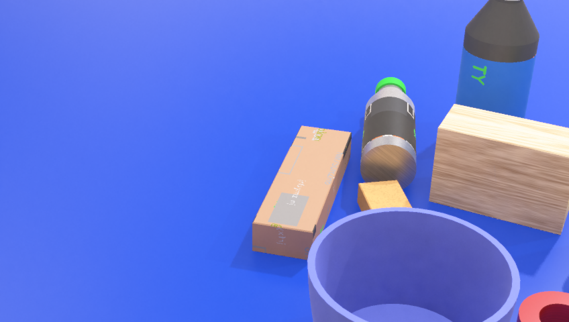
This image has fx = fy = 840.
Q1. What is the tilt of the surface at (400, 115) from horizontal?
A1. roughly 21 deg

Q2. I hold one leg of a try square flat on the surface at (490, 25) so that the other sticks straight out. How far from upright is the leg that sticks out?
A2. roughly 58 deg

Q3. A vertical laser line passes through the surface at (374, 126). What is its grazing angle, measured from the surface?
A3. roughly 52 deg

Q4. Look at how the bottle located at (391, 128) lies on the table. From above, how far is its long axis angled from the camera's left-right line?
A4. roughly 83 deg

